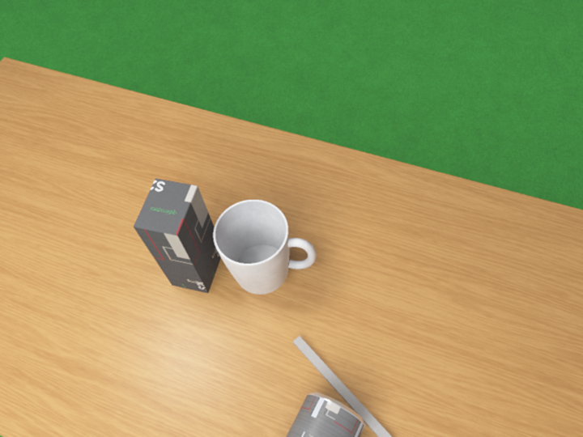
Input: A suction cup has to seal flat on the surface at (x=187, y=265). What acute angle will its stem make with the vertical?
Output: 90°
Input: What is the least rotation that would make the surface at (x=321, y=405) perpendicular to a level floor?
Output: 69°
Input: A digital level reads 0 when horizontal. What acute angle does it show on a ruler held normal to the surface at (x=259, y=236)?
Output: 6°
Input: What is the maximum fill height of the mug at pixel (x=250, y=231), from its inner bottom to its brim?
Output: 0.094 m
